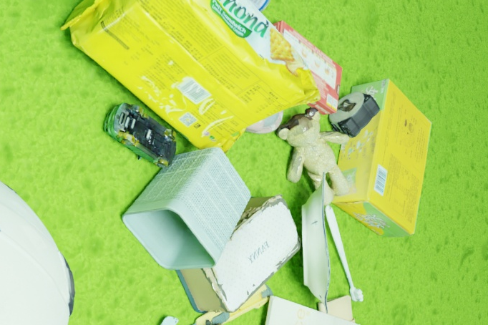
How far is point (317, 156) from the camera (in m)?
0.908
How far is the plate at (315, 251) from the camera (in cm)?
89.9
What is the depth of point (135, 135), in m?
0.696
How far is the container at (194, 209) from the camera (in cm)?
73.4
